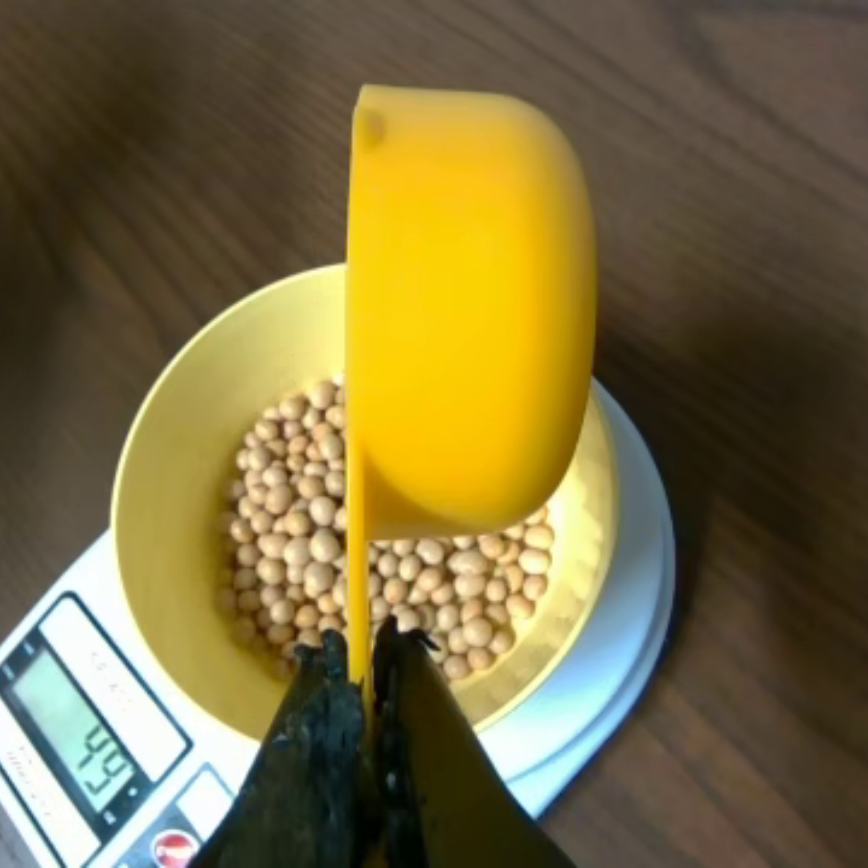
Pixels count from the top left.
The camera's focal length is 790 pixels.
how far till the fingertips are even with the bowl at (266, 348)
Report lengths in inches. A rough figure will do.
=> About 5 in
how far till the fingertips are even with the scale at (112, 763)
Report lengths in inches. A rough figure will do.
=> About 4 in
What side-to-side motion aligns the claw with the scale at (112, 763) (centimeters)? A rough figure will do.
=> Left by 7 cm
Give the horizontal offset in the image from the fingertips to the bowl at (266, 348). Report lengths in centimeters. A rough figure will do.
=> Left by 2 cm
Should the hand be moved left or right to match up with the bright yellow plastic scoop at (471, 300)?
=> Right
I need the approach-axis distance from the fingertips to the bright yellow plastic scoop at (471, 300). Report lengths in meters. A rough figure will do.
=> About 0.02 m
